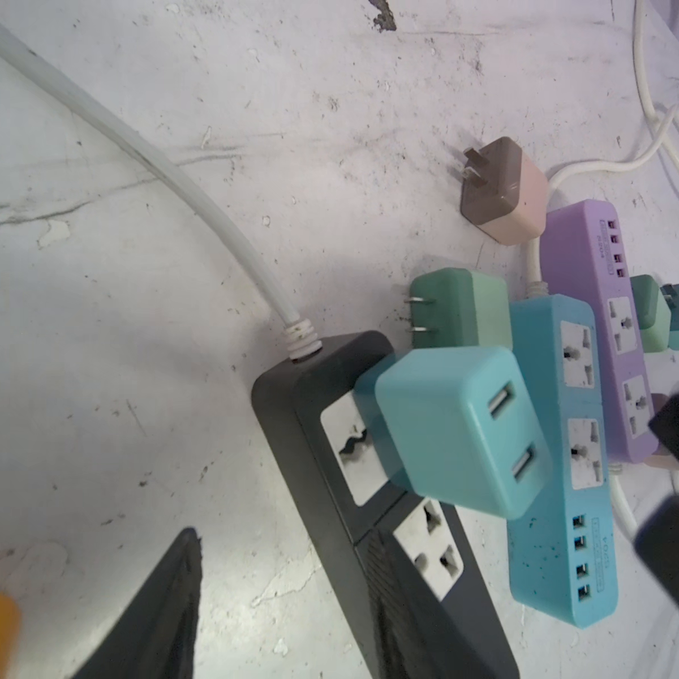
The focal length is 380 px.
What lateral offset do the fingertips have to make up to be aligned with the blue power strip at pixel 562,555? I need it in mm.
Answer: right 137mm
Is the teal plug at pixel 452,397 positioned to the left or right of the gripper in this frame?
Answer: right
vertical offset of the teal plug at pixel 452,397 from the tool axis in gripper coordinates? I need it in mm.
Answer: up 31mm
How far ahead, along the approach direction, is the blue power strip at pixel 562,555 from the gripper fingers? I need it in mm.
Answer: roughly 61mm
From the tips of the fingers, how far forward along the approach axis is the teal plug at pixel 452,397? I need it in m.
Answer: roughly 0.018m
